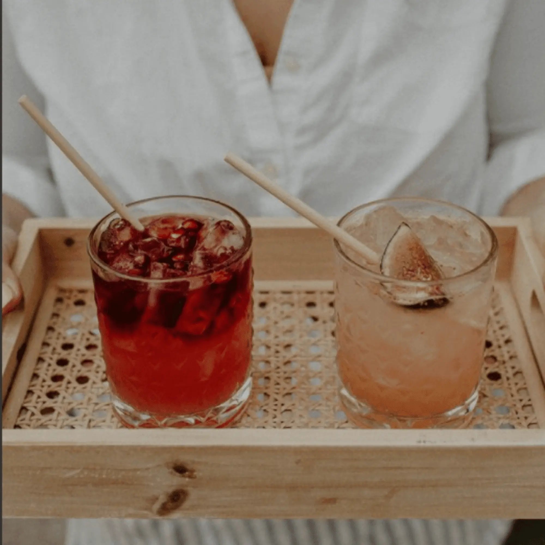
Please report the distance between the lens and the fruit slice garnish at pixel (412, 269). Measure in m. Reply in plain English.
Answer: Relative to the camera, the fruit slice garnish at pixel (412, 269) sits at a depth of 0.55 m.
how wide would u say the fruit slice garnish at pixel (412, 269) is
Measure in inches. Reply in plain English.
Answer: To grasp the fruit slice garnish at pixel (412, 269), the gripper must open about 1 in.
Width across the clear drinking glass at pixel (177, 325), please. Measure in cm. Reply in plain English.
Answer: The width across the clear drinking glass at pixel (177, 325) works out to 8 cm.
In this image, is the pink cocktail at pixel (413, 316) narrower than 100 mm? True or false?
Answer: True.
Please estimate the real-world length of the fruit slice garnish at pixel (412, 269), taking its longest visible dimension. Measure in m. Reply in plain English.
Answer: At its longest, the fruit slice garnish at pixel (412, 269) measures roughly 0.04 m.
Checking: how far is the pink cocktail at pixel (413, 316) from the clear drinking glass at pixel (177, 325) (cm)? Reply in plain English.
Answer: In the real scene, the pink cocktail at pixel (413, 316) and the clear drinking glass at pixel (177, 325) are separated by 12 cm, point to point.
